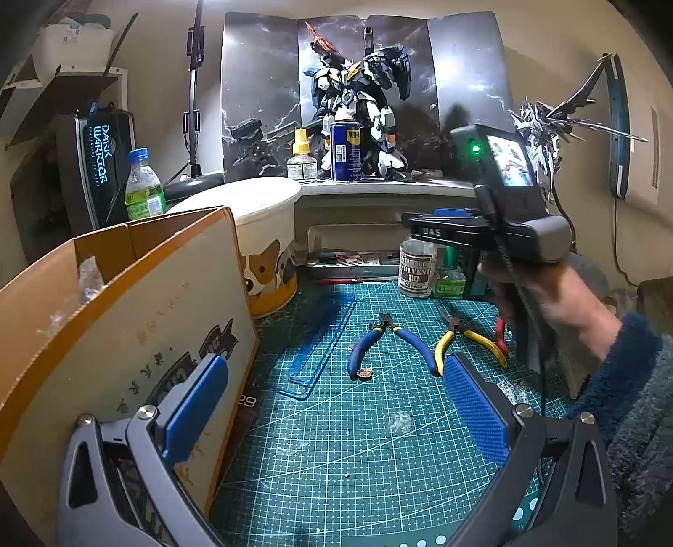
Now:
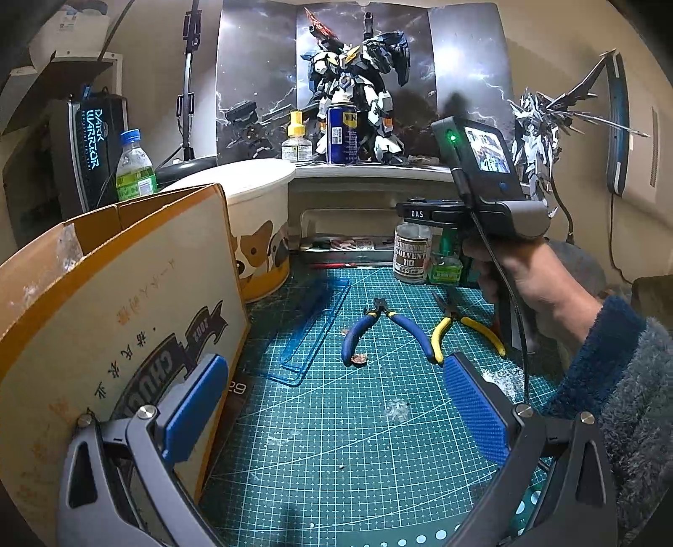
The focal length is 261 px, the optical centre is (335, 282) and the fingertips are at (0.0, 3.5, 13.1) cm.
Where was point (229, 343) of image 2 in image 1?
[240, 358]
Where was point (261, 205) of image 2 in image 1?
[268, 225]
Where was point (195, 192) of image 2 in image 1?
[205, 217]
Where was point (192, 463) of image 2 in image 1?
[202, 469]
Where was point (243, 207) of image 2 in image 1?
[251, 227]
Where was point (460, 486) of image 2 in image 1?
[460, 494]
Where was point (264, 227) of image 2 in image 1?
[271, 246]
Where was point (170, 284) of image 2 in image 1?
[184, 306]
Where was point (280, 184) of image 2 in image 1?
[287, 204]
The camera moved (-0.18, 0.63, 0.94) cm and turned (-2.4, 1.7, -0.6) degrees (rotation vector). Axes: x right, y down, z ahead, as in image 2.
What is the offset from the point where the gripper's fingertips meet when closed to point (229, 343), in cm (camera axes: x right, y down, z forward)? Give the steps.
Match in image 1: (240, 358)
Lens distortion: small
Without the rotation = (240, 358) rotated by (2.4, -1.7, 0.6) degrees = (232, 346)
Disparity in x = 232 - 229 = 3 px, too small to triangulate
Depth by eye ≈ 20.4 cm
Right of the camera ≈ -9.0 cm
Down from the camera ≈ 5.2 cm
From the fingertips = (right, down, depth) - fingertips = (-9.0, 5.2, 20.4) - (0.0, 3.5, 13.1) = (-9.0, 1.7, 7.3) cm
Would closing now pinch that exact spot? no
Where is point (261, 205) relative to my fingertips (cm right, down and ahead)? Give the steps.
Match in image 1: (268, 225)
Lens distortion: small
Without the rotation = (268, 225) rotated by (2.4, -1.7, 0.6) degrees = (260, 212)
Disparity in y = 212 - 205 = 7 px, too small to triangulate
Depth by eye ≈ 24.2 cm
Right of the camera ≈ -7.3 cm
Down from the camera ≈ -7.5 cm
From the fingertips = (right, down, depth) - fingertips = (-7.3, -7.5, 24.2) - (0.0, 3.5, 13.1) = (-7.3, -11.0, 11.1) cm
Would closing now pinch that exact spot? no
